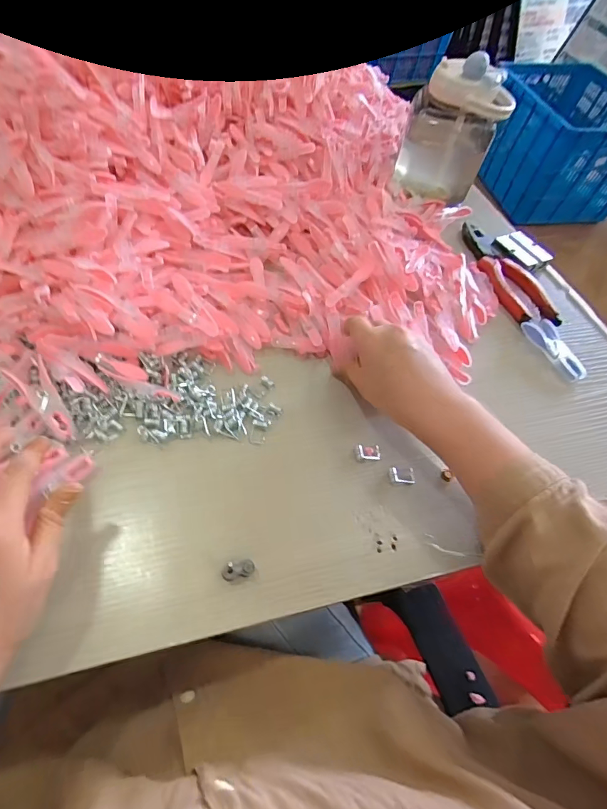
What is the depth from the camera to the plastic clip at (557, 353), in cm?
44.6
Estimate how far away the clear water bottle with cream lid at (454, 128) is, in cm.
57.2
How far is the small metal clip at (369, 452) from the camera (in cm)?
36.9
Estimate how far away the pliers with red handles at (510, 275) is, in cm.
52.3
